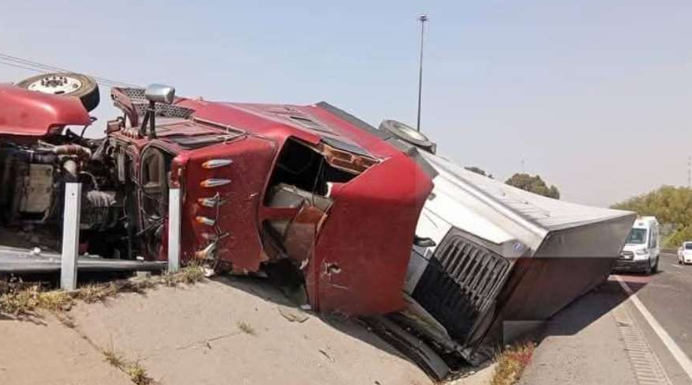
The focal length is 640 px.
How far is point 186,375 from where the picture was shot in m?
4.41

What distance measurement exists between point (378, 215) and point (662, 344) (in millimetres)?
4598

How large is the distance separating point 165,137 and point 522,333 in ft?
18.5

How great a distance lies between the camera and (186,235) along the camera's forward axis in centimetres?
632

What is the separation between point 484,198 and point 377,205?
3272 mm

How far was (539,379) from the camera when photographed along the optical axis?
621 centimetres

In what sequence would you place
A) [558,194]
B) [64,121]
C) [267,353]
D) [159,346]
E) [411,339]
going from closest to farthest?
1. [159,346]
2. [267,353]
3. [64,121]
4. [411,339]
5. [558,194]

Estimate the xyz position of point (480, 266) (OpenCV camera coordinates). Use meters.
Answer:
(1.63, 0.90, 7.80)

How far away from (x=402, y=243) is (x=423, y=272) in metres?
1.63

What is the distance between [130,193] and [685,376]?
592cm

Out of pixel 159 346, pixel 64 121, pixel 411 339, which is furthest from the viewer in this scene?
pixel 411 339

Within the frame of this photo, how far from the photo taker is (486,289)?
7664 mm

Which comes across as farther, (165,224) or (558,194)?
(558,194)

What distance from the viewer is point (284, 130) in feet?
21.1

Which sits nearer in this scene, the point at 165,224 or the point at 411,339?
the point at 165,224

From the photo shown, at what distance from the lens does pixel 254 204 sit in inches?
246

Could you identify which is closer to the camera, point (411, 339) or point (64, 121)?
point (64, 121)

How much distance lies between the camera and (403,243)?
6668 mm

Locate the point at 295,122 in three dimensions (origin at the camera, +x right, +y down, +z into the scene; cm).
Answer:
(-58, -80, 733)

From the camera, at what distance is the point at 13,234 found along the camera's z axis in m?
6.24

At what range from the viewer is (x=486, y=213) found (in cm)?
880

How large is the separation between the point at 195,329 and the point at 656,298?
12125 millimetres

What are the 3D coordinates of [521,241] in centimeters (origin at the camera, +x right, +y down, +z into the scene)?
(212, 59, 777)
